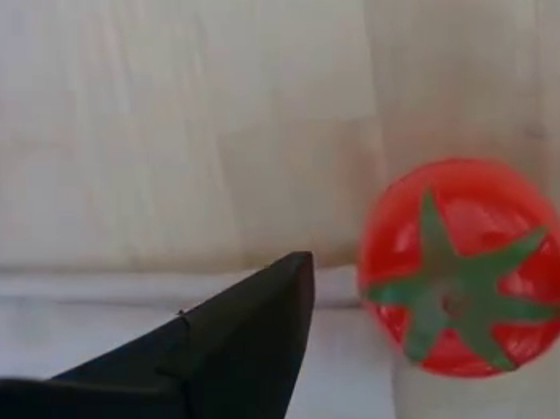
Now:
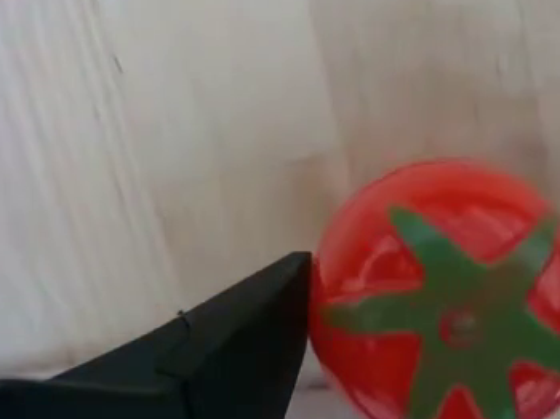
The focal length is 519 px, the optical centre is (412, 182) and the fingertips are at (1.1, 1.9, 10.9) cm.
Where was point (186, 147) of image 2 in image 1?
[249, 102]
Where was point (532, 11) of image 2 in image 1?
[546, 19]
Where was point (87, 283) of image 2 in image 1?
[157, 209]
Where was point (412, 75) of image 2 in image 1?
[442, 62]
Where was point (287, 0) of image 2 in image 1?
out of view
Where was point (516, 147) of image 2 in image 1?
[523, 131]
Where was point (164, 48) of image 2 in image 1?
[239, 17]
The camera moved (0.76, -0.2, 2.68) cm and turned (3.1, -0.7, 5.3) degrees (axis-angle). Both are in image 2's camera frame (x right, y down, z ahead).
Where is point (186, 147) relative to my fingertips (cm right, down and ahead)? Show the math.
In image 1: (249, 102)
Lens distortion: small
Corrected for the turn = (249, 102) rotated by (-3.1, 0.7, -5.3) degrees = (252, 146)
Parallax in x = 252 - 186 = 66 px
Pixels from centre = 252 - 412 = -160 px
Depth = (focal length * move right - pixels from centre * move ahead) / parallax = (519 * 0.76 - (-160) * 2.68) / 66 = (394.44 - (-428.8)) / 66 = 823.24 / 66 = 12.5 cm
Right of the camera = (x - centre x) * depth / focal length = (186 - 412) * 12.5 / 519 = -5.4 cm
Down from the camera = (y - centre y) * depth / focal length = (147 - 182) * 12.5 / 519 = -0.8 cm
From the fingertips = (right, down, depth) - fingertips = (-5.4, -0.8, 12.5) - (1.1, 1.9, 10.9) = (-6.5, -2.7, 1.6) cm
Is that point where the fingertips would close? no
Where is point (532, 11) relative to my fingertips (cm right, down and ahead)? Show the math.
In image 1: (546, 19)
Lens distortion: small
Corrected for the turn = (546, 19) rotated by (-3.1, 0.7, -5.3) degrees = (536, 37)
Parallax in y = 37 - 11 = 26 px
Pixels from centre = 37 - 182 = -145 px
Depth = (focal length * move down - pixels from centre * move ahead) / parallax = (519 * (-0.2) - (-145) * 2.68) / 26 = (-103.8 - (-388.6)) / 26 = 284.8 / 26 = 11.0 cm
Right of the camera = (x - centre x) * depth / focal length = (532 - 412) * 11.0 / 519 = 2.5 cm
Down from the camera = (y - centre y) * depth / focal length = (11 - 182) * 11.0 / 519 = -3.6 cm
From the fingertips = (right, down, depth) - fingertips = (2.5, -3.6, 11.0) - (1.1, 1.9, 10.9) = (1.4, -5.5, 0.1) cm
Is that point where the fingertips would close? no
